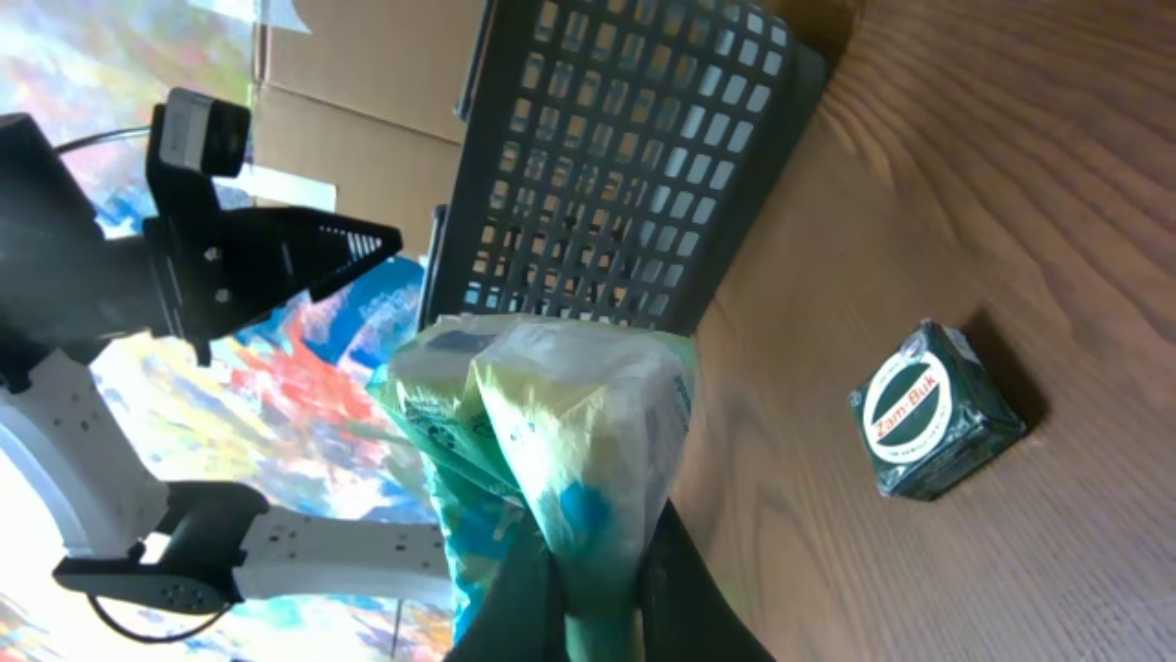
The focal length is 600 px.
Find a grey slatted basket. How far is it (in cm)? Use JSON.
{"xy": [647, 98], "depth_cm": 47.5}
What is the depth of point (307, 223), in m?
0.37
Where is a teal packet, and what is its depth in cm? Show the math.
Location: (938, 420)
Opposite edges: (868, 452), (984, 372)
Span in pixels = sqrt((984 - 868)^2 + (452 - 372)^2) = 141 px
Actual span: about 6.5 cm
Distance = focal length * actual span / span in pixels = 600 * 6.5 / 141 = 27.7 cm
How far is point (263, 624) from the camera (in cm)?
161.7
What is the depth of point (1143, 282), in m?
0.22
